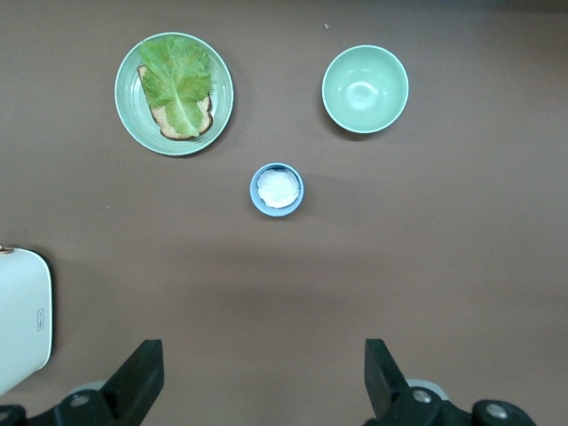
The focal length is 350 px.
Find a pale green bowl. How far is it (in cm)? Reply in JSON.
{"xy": [366, 80], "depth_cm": 57.0}
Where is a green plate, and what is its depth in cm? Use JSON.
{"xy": [133, 108], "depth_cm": 58.4}
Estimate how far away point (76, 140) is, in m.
0.607
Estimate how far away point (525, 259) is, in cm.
61.4
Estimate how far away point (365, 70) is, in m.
0.562
